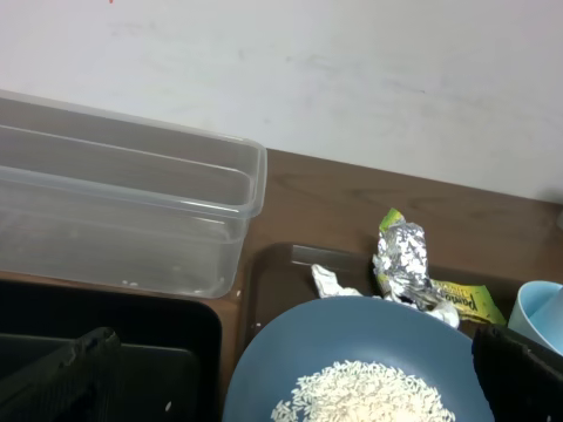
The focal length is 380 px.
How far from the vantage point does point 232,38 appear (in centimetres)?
53.3

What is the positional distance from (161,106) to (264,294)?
0.371 metres

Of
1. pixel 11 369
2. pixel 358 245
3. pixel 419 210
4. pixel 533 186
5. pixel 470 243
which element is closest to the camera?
pixel 11 369

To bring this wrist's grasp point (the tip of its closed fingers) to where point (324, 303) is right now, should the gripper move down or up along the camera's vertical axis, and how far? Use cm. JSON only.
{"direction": "down", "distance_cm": 3.3}

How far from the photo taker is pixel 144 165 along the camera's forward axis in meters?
0.379

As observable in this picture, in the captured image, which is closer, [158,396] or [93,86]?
[158,396]

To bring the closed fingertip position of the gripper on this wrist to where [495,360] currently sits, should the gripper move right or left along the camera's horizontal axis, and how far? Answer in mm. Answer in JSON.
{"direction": "right", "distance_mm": 44}

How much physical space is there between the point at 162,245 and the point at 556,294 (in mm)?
327

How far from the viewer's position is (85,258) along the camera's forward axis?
0.969 feet

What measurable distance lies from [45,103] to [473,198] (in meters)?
0.609

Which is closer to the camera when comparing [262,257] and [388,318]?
[388,318]

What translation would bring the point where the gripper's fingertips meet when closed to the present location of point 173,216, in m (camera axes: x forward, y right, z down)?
(0.177, -0.079, -0.030)

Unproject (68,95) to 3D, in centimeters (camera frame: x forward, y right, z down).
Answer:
(56.7, -31.1, -16.9)

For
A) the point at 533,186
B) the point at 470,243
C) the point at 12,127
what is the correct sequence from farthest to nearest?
the point at 533,186, the point at 470,243, the point at 12,127

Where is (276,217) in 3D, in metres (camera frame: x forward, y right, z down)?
(0.458, -0.006, 0.008)

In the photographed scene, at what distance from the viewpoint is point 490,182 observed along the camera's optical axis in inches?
25.93

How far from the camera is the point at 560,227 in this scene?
1.987ft

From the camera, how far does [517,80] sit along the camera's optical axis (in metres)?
0.569

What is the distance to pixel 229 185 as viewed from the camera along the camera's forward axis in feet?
1.272

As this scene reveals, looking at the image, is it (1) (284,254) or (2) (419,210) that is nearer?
(1) (284,254)

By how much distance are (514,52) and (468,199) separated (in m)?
0.231

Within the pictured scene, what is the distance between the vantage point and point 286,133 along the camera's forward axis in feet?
1.984

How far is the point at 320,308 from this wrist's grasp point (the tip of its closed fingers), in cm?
18.8

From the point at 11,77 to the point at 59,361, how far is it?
0.624 metres

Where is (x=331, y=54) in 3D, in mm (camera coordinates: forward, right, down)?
(546, 72, -226)

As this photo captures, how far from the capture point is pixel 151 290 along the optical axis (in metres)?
0.317

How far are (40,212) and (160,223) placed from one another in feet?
0.266
